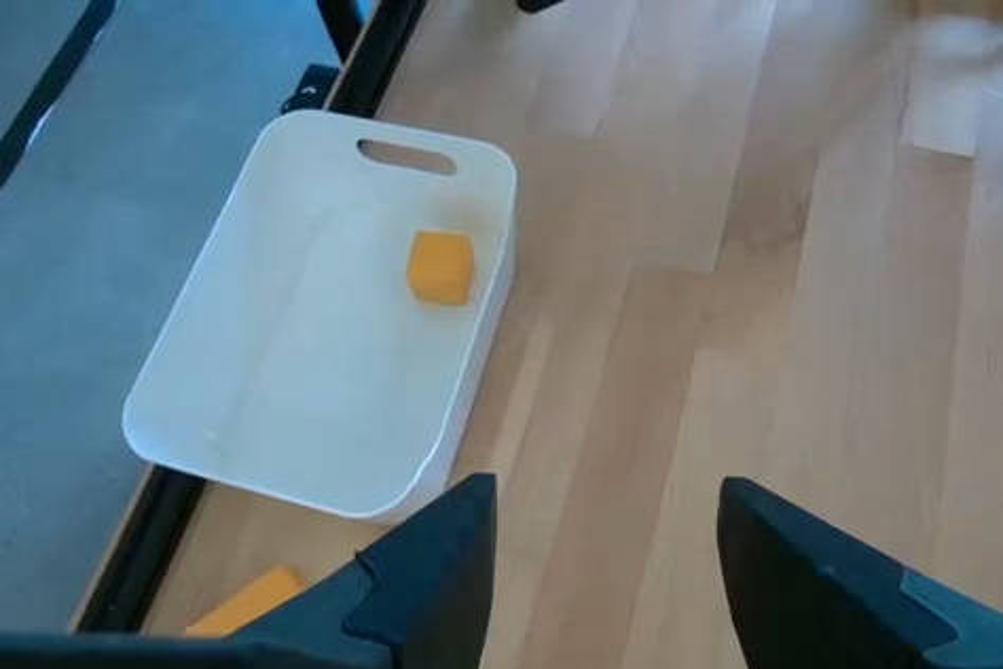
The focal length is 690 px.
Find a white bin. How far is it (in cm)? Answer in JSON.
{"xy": [238, 392], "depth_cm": 39.0}
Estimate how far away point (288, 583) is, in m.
0.350
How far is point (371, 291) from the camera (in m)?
0.419
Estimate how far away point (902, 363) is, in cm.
38.7
